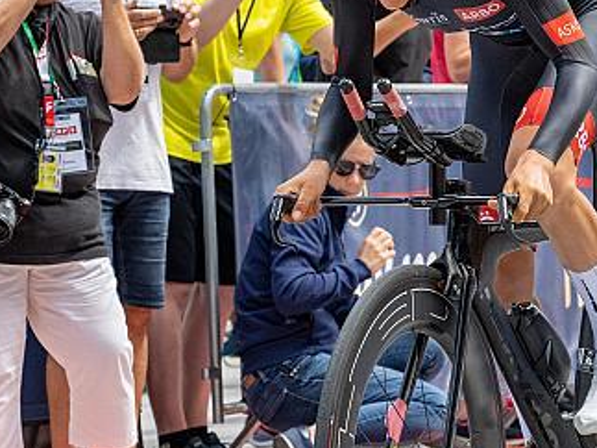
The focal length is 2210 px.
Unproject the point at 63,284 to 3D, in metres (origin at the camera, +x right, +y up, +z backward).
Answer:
(-0.75, -0.19, -7.13)

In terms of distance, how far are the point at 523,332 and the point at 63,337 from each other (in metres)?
2.30

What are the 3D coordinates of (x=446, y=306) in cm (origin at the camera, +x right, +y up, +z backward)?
(33, -19, -500)

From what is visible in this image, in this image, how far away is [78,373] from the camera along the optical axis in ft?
23.5

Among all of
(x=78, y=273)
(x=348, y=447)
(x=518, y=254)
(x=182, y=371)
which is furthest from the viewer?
(x=182, y=371)

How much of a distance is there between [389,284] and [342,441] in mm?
362

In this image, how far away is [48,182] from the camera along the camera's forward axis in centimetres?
706

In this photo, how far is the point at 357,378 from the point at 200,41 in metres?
3.90

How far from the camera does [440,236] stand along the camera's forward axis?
9189 mm

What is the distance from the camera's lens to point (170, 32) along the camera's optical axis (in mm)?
7962

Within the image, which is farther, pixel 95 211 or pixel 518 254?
pixel 95 211

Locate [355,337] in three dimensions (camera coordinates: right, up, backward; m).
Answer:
(0.12, -0.24, -4.63)

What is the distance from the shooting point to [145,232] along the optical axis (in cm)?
799

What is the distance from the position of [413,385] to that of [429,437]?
12cm

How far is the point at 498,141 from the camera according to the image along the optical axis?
18.8 feet

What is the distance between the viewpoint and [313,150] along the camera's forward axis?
5.28m

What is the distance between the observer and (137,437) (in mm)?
7634

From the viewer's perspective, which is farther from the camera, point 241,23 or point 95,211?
point 241,23

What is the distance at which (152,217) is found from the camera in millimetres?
7995

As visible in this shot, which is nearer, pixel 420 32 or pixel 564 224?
pixel 564 224

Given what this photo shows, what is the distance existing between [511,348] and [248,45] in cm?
385

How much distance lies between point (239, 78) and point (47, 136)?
226 cm

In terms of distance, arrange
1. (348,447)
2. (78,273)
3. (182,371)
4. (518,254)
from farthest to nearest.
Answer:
(182,371) > (78,273) > (518,254) > (348,447)
